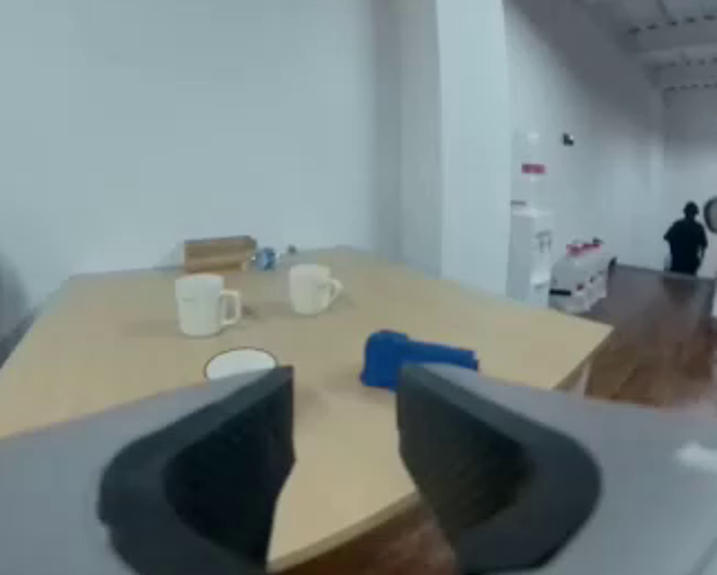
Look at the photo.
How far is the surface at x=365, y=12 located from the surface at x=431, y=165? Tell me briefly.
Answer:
73.0 centimeters or so.
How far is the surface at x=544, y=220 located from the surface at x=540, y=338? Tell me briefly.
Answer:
146.1 centimeters or so.
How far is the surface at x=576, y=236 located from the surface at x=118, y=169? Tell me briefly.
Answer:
326.6 centimeters or so.
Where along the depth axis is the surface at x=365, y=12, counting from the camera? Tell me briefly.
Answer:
Around 110.3 centimeters.
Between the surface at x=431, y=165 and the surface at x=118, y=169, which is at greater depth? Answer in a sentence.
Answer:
That would be the surface at x=431, y=165.
